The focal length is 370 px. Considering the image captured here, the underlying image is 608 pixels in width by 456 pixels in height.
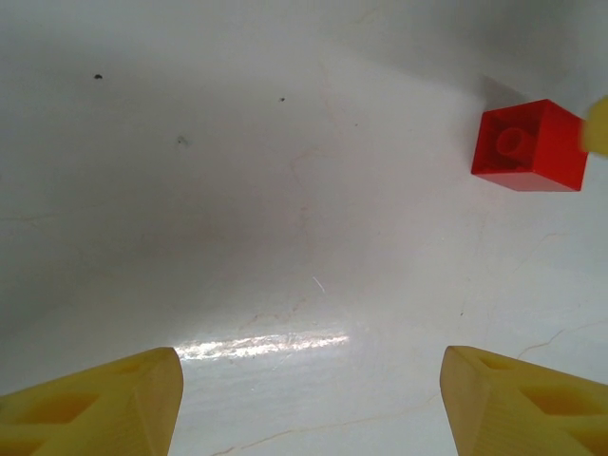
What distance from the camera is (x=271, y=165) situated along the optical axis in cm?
13.6

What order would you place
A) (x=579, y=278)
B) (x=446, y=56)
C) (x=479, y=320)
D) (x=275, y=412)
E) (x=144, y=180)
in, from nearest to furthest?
(x=144, y=180)
(x=275, y=412)
(x=446, y=56)
(x=479, y=320)
(x=579, y=278)

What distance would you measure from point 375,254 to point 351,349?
4.2 centimetres

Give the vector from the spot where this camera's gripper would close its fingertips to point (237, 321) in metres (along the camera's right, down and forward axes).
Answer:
(-0.026, -0.001, 0.042)

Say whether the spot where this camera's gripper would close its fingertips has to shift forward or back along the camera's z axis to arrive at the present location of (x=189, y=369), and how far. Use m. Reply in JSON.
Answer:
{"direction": "forward", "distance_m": 0.036}

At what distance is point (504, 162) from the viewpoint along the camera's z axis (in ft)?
0.562

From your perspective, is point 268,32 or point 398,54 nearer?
point 268,32

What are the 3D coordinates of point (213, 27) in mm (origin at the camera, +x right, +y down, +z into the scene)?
(-30, -66, 123)

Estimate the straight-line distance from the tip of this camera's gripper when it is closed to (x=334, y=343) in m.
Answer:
0.064

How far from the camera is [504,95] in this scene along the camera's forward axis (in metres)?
0.189

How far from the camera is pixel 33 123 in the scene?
0.339ft

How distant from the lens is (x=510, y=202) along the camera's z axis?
198 millimetres

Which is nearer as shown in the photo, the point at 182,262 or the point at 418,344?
the point at 182,262

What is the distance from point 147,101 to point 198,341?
0.081 metres

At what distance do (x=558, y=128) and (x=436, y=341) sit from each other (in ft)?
0.364

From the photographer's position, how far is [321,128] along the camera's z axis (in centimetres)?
14.4

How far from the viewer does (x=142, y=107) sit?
0.115m

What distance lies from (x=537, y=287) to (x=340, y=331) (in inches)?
5.31

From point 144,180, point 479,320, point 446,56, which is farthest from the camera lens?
point 479,320

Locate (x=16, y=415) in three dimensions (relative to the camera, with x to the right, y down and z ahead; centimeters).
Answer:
(-4.9, 3.2, 6.3)

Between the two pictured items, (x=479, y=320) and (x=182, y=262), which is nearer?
(x=182, y=262)

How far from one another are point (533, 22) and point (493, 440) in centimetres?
21.1

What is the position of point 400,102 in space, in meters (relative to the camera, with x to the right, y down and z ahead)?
(0.041, -0.054, 0.159)

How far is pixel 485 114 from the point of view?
181 mm

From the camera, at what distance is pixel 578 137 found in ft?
0.548

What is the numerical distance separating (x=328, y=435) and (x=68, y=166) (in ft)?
0.466

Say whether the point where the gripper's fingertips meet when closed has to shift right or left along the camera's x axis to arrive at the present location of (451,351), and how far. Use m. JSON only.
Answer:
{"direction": "right", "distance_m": 0.033}
